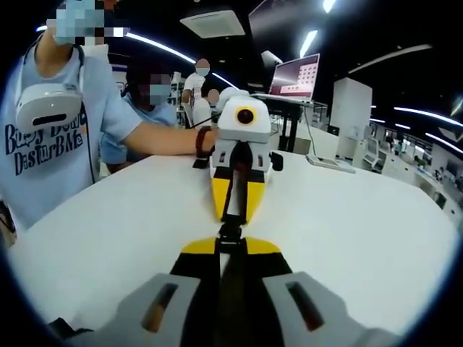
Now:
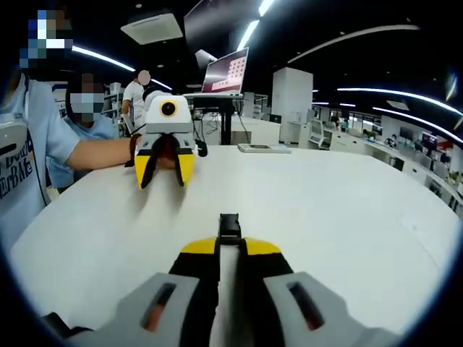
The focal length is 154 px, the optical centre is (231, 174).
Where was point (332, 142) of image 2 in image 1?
[385, 164]
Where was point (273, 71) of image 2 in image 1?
[334, 80]
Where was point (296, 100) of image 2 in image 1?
[355, 114]
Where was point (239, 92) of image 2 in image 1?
[309, 99]
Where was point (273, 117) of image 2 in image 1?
[331, 128]
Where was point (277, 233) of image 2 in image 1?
[346, 262]
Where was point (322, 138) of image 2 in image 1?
[376, 158]
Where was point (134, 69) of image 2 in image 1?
[195, 61]
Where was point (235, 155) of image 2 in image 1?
[305, 167]
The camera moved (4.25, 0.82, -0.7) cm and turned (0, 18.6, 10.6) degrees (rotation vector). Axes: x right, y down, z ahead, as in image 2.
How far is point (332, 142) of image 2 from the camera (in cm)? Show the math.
Match in image 1: (385, 164)
Lens distortion: too large to triangulate
Depth by eye ≈ 239.5 cm
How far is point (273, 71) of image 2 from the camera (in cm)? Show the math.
Match in image 1: (334, 80)
Lens distortion: too large to triangulate
Depth by eye ≈ 407.0 cm
